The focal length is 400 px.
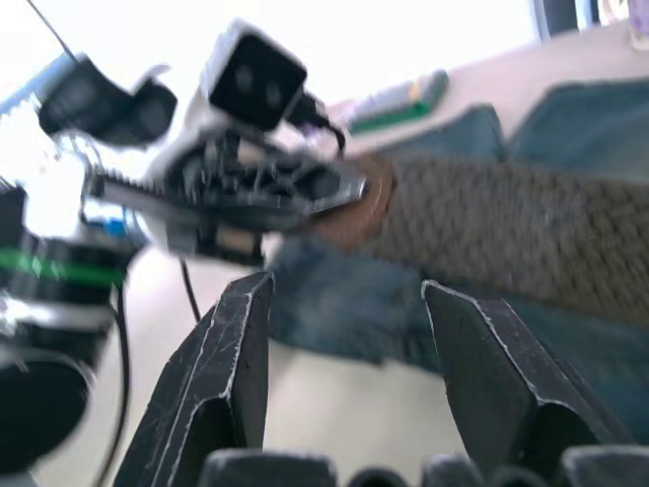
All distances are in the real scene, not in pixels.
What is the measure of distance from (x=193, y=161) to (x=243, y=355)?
12.9 cm

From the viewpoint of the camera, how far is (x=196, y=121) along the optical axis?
18.2 cm

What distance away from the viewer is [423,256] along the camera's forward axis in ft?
0.376

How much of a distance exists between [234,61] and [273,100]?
0.025 meters

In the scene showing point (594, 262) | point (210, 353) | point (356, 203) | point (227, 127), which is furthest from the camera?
point (227, 127)

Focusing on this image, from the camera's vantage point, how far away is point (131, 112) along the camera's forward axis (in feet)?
0.733

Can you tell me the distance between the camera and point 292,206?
0.445ft

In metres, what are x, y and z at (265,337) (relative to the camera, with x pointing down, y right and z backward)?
(0.019, -0.013, -0.084)

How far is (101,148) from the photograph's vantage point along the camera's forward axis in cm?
22.3

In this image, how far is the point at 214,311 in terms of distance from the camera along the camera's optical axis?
0.248 ft

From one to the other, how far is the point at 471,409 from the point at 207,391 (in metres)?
0.050

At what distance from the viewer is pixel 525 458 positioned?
61 millimetres

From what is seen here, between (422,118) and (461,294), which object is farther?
(422,118)

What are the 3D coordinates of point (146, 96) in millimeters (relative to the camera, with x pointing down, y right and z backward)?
(-84, -102, -224)

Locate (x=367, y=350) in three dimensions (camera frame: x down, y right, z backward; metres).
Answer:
(0.075, 0.030, -0.283)

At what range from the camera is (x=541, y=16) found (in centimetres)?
68.1

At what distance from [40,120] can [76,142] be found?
0.086 feet

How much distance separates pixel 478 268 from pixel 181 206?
0.111 meters

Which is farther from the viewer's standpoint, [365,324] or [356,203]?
[365,324]

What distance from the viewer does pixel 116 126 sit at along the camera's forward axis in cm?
22.4

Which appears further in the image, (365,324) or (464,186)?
(365,324)

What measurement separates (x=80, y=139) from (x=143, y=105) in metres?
0.041

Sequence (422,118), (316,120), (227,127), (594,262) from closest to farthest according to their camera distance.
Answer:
(594,262) < (227,127) < (316,120) < (422,118)
